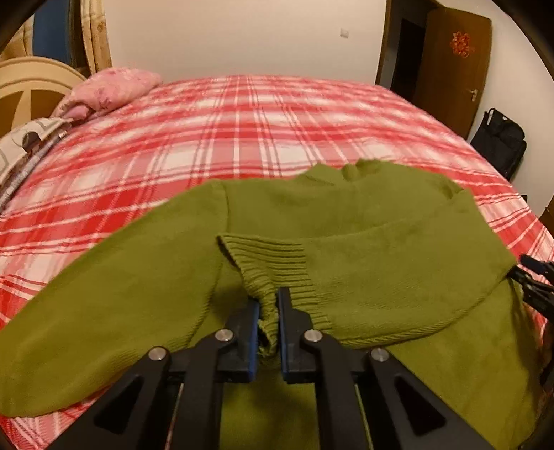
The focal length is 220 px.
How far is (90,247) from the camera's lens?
6.55 inches

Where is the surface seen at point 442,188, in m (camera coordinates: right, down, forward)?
(0.249, -0.060, 0.255)

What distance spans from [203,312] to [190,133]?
0.316 m

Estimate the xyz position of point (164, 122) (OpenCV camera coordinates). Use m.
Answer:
(-0.241, -0.226, 0.389)

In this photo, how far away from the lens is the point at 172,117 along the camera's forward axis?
1.361ft

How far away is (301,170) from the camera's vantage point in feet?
0.914

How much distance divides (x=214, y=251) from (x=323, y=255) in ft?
0.283

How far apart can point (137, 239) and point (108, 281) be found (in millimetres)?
48

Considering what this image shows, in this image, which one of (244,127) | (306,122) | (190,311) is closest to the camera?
(190,311)

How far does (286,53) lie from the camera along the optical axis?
4.509 feet

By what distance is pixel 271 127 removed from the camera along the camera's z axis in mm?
369

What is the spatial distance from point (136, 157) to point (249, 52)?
1577 mm

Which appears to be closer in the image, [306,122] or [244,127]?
[244,127]

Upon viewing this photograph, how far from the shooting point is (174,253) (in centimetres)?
16.1

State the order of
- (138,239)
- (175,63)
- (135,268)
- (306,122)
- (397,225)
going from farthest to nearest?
(175,63) > (306,122) > (397,225) > (138,239) > (135,268)

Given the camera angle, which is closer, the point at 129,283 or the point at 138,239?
the point at 129,283

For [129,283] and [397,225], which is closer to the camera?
[129,283]

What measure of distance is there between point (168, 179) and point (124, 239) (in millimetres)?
105

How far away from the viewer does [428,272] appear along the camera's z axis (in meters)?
0.161

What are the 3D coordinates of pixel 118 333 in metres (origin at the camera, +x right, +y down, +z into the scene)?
(-0.109, 0.073, 0.106)

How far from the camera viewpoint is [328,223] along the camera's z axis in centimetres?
19.8

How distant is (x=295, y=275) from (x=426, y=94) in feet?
9.711

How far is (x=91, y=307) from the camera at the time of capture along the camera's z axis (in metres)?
0.116
